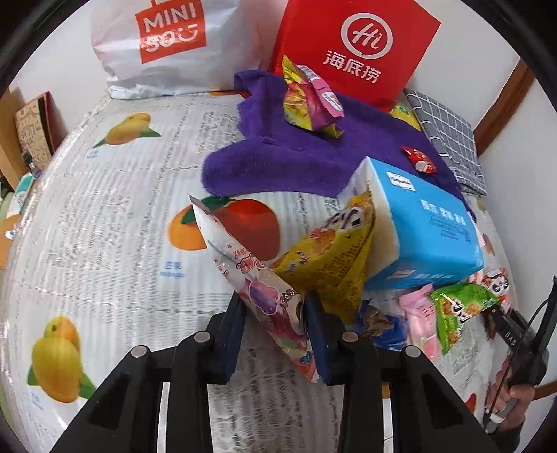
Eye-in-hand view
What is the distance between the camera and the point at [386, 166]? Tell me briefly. Roughly 144 mm from the viewpoint.
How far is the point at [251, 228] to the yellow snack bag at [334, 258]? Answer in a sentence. It's about 68 mm.
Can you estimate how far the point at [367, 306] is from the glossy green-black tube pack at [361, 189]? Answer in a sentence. I can't tell, because I don't see any glossy green-black tube pack.
